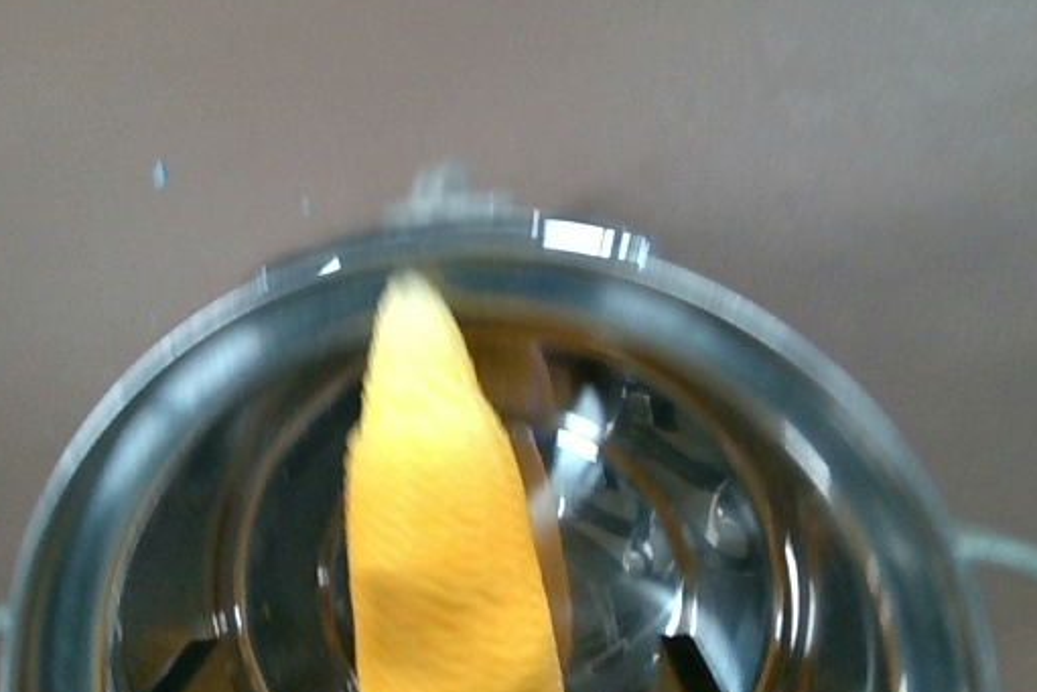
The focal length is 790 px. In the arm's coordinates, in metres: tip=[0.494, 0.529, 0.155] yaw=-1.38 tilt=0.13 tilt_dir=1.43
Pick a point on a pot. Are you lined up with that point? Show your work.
Pot: pixel (747, 508)
Spot straight below the gripper: (455, 633)
Offset right in the picture ≈ 0.073 m
Offset up in the picture ≈ 0.019 m
Picture right, in the arm's axes = (cos(yaw), sin(yaw)) = (cos(-1.38), sin(-1.38)) = (0.190, -0.982)
Picture up, in the arm's axes = (-sin(yaw), cos(yaw)) = (0.982, 0.190)
Move = offset right × picture right + offset up × picture up = 0.073 × (0.190, -0.982) + 0.019 × (0.982, 0.190) = (0.033, -0.068) m
Goal = tip + move = (0.494, 0.529) + (0.033, -0.068) = (0.527, 0.461) m
Length of the move = √(0.033² + (-0.068)²) = 0.076 m
Lined up (within 0.02 m)? 0.076 ≥ 0.02, so no
